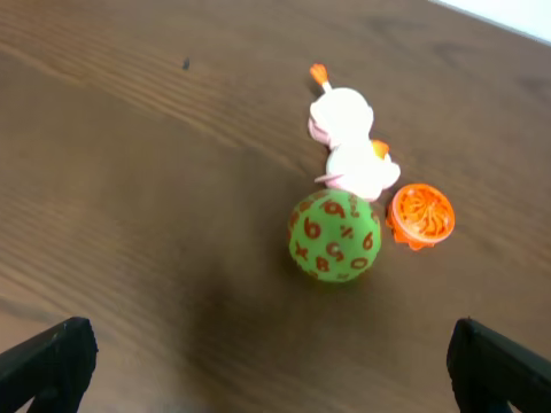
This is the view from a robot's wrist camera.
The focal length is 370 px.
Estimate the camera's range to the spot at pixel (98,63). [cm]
35.2cm
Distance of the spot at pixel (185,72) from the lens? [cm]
36.5cm
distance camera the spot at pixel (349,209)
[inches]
9.5in
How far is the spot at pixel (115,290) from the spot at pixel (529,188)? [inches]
15.1in
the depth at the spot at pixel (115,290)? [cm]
25.7cm
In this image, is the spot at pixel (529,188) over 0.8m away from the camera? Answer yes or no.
no
